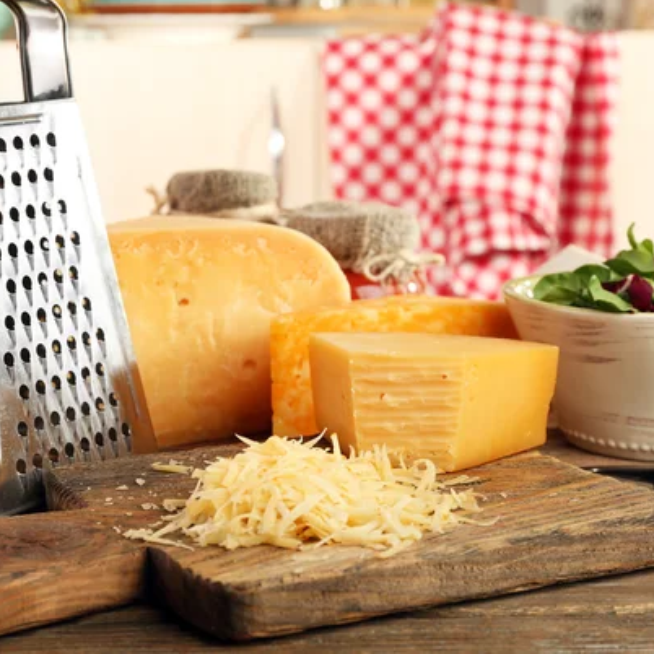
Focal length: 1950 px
What's the depth to the red and white checkered cloth at pixel 477,139? In inches, please. Round it. Answer: 57 inches.
In the actual world, the cheese wedge at pixel 433,392 is how far from the red and white checkered cloth at pixel 477,139? In inches, please. Round it. Answer: 27 inches.
Of the surface at 397,122 and the cheese wedge at pixel 433,392, which sits deeper in the scene? Answer: The surface at 397,122.
how far away is the pile of grated cheese at pixel 313,500 from the camera in this shot
In inches, please. Round it. Answer: 27 inches.
Is the camera more than 60 inches away from the surface at 441,378? Reply YES or NO. Answer: NO.
does the surface at 482,287 exceed 100 inches in distance from the camera
Reply YES or NO. Answer: NO.
what depth is the surface at 0,283 at
In inches, please. Round it. Answer: 30 inches.
